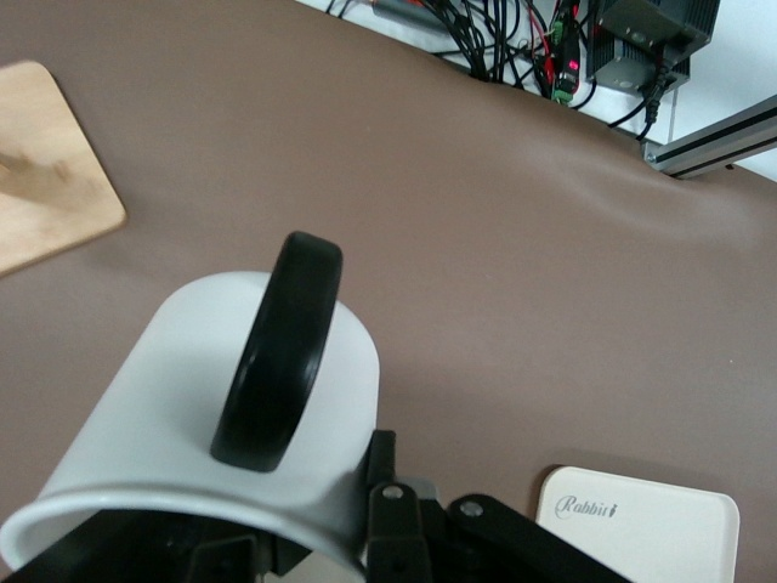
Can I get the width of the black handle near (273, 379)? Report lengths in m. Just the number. 0.015
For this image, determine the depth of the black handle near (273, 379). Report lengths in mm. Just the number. 95
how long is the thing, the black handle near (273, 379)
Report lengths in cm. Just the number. 5.6
